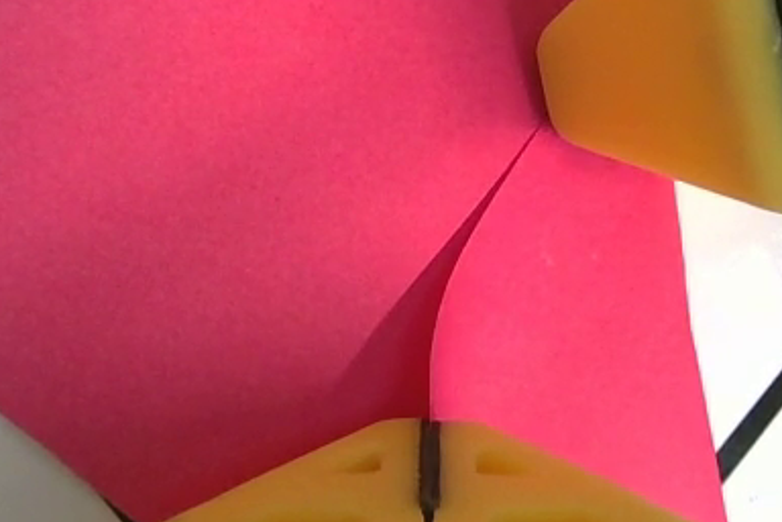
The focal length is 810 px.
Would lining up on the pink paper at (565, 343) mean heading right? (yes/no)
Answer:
yes
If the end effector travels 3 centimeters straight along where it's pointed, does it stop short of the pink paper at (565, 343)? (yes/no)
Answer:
no
